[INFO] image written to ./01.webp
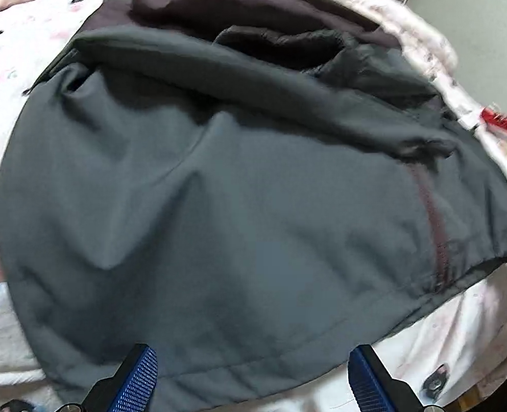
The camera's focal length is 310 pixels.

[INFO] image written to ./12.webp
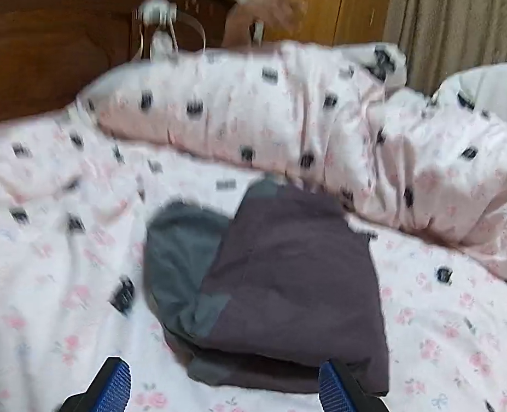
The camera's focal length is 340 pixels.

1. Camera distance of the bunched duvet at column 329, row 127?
Depth: 54 centimetres.
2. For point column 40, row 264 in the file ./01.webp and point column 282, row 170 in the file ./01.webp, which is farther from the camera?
Point column 282, row 170 in the file ./01.webp is further.
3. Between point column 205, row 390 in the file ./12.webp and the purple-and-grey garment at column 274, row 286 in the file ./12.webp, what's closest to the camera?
Point column 205, row 390 in the file ./12.webp is closer.
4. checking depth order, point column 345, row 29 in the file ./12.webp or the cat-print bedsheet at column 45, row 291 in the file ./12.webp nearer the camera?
The cat-print bedsheet at column 45, row 291 in the file ./12.webp is nearer the lens.
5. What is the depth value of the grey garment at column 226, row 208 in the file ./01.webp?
The camera is 11 centimetres from the grey garment at column 226, row 208 in the file ./01.webp.
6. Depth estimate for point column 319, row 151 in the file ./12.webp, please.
Looks like 54 centimetres.
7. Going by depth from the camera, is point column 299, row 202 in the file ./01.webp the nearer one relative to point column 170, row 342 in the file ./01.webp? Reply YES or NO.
NO
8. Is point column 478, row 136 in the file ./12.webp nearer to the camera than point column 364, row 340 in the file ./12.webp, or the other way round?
The nearer one is point column 364, row 340 in the file ./12.webp.
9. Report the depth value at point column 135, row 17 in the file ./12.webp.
107 centimetres.
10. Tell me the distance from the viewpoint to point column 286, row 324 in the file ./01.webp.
12 centimetres, roughly.
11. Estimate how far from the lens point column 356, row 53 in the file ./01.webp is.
I'd estimate 13 centimetres.
